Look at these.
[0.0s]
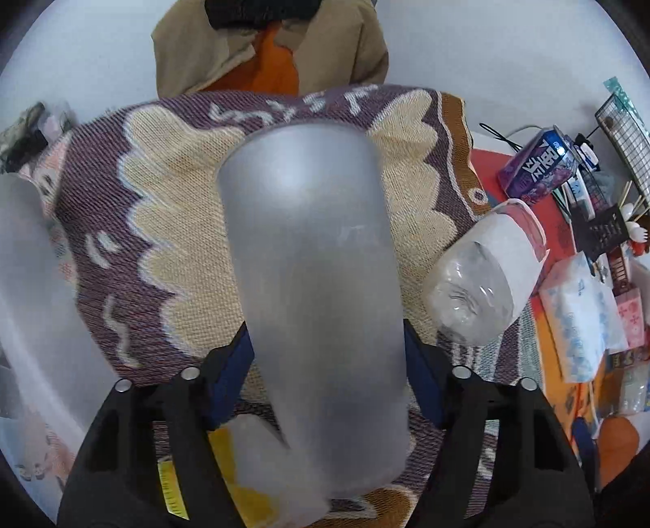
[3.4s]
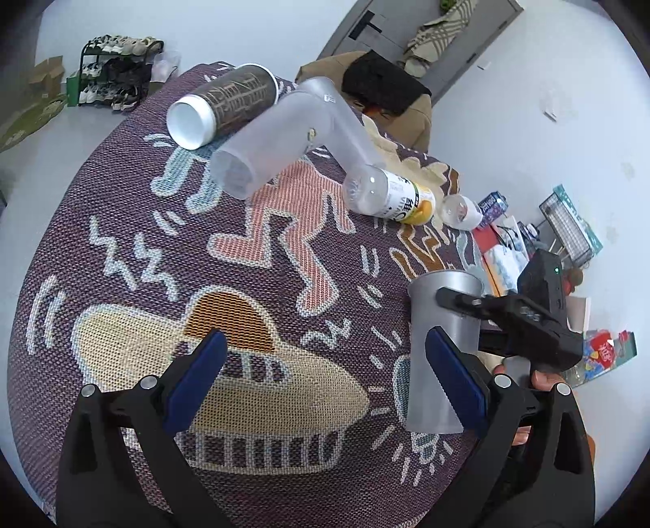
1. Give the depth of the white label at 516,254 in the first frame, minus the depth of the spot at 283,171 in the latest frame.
-17.1 centimeters.
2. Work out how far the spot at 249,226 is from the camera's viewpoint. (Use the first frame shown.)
9.2 centimeters.
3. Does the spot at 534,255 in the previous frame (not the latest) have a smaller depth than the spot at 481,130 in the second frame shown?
Yes.
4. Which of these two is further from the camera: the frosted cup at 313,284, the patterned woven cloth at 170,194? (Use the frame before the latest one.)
The patterned woven cloth.
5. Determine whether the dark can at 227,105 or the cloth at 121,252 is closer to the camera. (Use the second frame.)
The cloth.
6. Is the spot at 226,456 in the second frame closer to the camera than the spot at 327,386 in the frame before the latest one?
No.
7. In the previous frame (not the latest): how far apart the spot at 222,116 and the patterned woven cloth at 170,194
6.9 centimeters.
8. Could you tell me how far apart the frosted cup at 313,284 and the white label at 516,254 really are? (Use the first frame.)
11.9 centimeters.
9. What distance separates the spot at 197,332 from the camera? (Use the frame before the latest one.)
12.4 centimeters.
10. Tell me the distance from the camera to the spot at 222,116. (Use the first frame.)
15.2 centimeters.
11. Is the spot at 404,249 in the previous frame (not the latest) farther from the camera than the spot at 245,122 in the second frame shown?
No.
